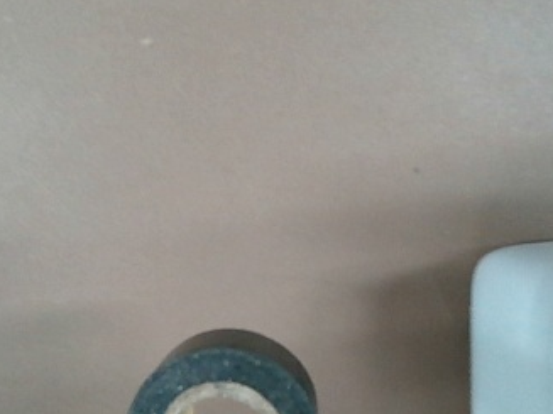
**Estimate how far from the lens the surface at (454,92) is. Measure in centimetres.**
29.8 centimetres

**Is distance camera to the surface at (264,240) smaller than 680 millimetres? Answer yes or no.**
yes

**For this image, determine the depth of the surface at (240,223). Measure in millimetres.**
296 millimetres

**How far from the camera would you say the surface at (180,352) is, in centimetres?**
13.9 centimetres

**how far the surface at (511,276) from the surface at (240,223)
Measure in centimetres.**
11.7 centimetres

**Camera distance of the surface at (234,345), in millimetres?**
137 millimetres

